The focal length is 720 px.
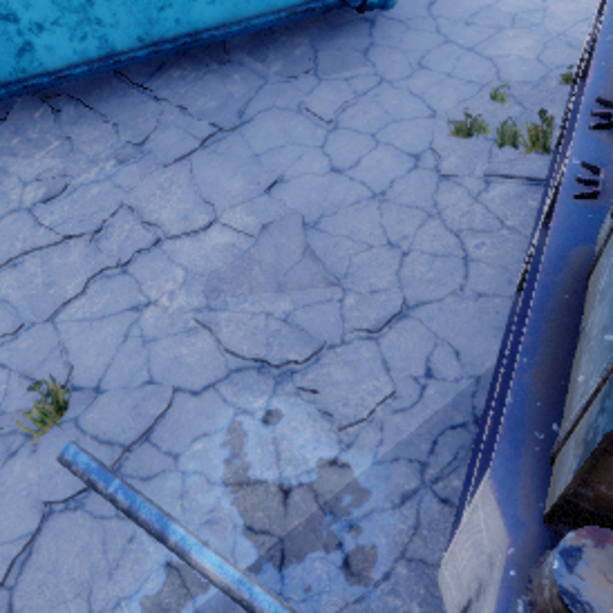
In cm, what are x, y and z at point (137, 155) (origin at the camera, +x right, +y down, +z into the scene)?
(-195, -176, 795)

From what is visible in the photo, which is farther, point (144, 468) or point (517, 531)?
point (144, 468)

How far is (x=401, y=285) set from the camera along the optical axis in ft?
20.7

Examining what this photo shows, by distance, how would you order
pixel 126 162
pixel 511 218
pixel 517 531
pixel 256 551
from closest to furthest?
pixel 517 531 < pixel 256 551 < pixel 511 218 < pixel 126 162

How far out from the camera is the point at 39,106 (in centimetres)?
872

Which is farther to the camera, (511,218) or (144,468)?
(511,218)

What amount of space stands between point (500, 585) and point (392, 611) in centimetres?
236

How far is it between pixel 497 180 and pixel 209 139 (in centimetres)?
319

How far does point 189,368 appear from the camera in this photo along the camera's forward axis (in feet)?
20.1

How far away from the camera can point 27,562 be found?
5376mm

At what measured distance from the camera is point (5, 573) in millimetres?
5268

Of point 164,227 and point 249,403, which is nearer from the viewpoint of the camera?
point 249,403

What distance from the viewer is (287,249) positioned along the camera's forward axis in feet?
21.6

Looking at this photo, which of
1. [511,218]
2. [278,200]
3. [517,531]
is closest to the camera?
[517,531]

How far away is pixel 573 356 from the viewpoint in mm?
3148

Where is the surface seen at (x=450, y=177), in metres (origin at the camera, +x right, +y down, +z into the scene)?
(1.39, -1.30, 6.98)

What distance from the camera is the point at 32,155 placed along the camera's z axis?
8.27m

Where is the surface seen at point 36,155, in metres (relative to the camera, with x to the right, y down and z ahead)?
(-3.26, -1.84, 8.26)

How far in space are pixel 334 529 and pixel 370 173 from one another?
349 centimetres

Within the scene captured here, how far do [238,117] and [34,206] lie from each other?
2515 millimetres

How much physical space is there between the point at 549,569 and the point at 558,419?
683 mm

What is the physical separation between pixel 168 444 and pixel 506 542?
3463 millimetres

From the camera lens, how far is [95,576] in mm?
5254
